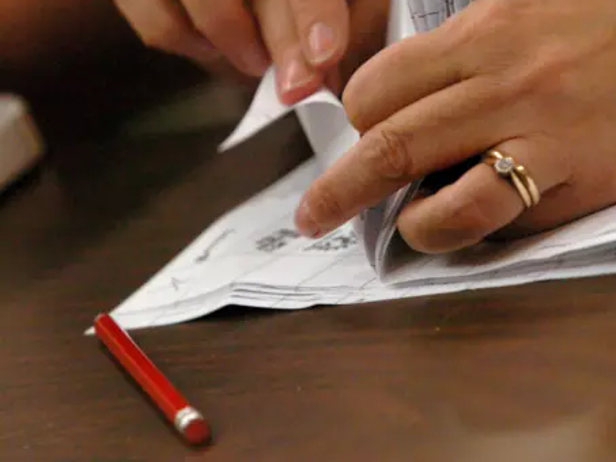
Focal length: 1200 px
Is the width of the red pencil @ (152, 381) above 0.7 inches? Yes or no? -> No
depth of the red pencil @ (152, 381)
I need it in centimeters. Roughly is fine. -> Close to 35 centimeters.
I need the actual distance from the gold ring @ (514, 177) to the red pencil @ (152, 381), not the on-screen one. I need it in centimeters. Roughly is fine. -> Straight line: 12 centimeters.
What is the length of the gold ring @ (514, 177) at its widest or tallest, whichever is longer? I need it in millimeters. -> It comes to about 21 millimeters.
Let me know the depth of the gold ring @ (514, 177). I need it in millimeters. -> It's roughly 349 millimeters from the lens.
